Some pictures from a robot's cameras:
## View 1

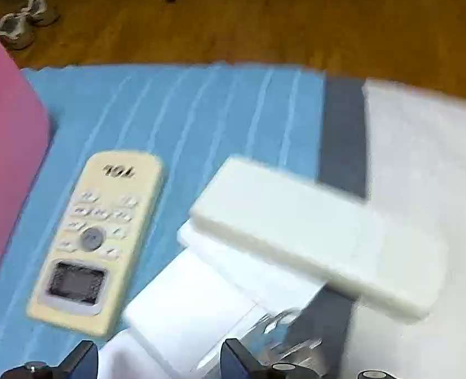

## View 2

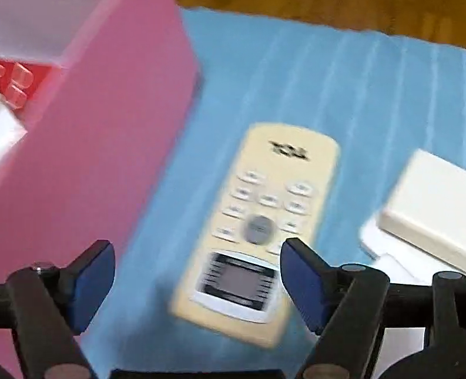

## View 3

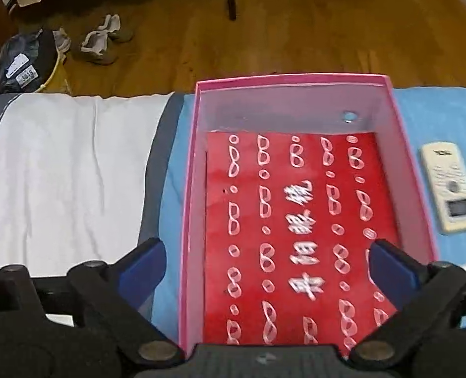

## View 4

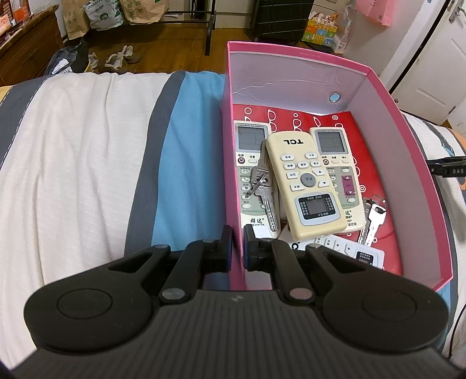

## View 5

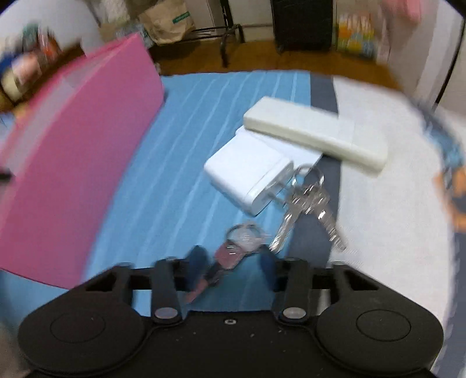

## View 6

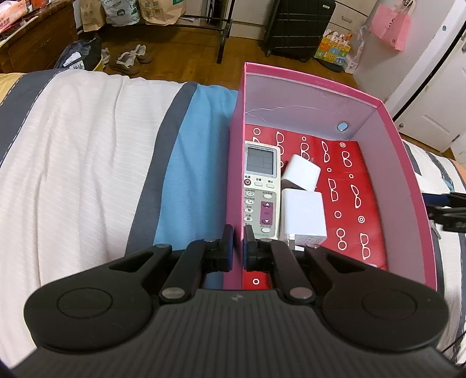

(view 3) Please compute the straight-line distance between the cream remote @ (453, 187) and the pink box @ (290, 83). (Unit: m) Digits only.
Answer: 0.236
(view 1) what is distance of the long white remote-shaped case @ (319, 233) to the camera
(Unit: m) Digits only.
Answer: 0.224
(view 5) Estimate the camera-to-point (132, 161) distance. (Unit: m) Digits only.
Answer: 0.235
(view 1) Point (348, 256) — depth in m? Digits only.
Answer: 0.214
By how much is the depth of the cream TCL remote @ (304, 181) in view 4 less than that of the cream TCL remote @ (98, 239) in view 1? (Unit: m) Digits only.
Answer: 0.037
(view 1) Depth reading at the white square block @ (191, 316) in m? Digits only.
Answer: 0.201
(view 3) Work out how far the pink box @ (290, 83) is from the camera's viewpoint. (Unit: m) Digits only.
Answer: 0.380
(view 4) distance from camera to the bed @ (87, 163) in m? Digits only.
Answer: 0.238
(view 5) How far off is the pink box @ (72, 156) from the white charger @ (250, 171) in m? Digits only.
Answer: 0.154
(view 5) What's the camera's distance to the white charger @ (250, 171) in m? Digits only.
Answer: 0.172
